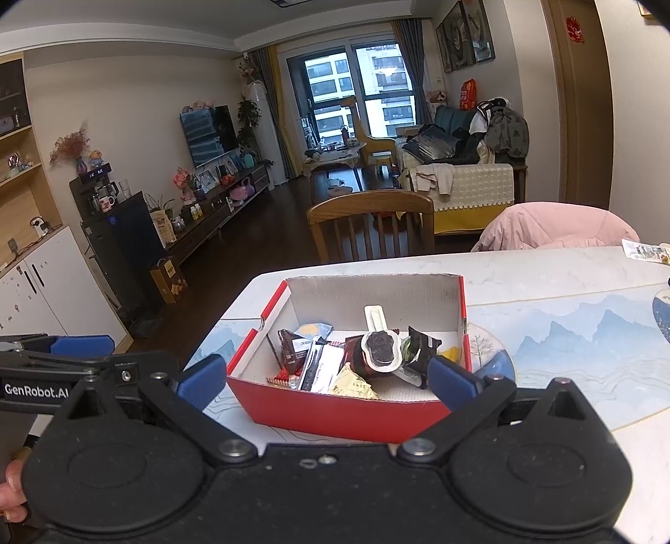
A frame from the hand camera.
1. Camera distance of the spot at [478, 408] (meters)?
About 0.07 m
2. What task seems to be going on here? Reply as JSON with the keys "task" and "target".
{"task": "picking up or placing items with a gripper", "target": "the open box of small items on the table"}
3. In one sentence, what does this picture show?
It shows a gripper reaching toward an open red box of small items on a table, with a lived-in living room behind it.
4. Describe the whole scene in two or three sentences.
A black gripper with blue tips is held in front of an open red box of small mixed items, many of them in wrappers, on a pale table with a mountain design. Behind the table are a wooden chair and another chair with something pink over its back. Further back is a living room with a wall-mounted TV, a long low cabinet, a sofa piled with clothes, and a large window showing buildings outside.
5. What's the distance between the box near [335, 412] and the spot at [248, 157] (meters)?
About 4.43 m
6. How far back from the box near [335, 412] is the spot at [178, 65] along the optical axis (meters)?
About 2.35 m
